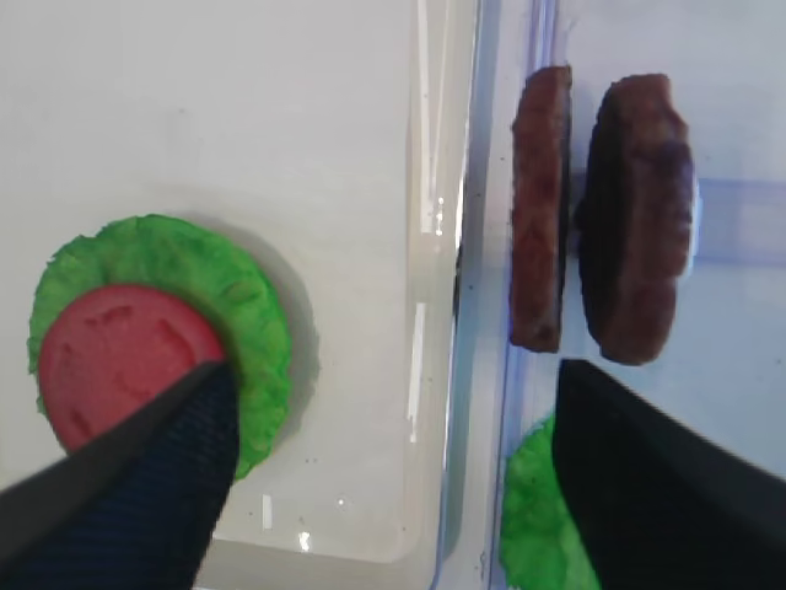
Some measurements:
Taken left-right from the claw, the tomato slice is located 111 mm to the left.
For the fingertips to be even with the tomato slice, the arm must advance 117 mm.
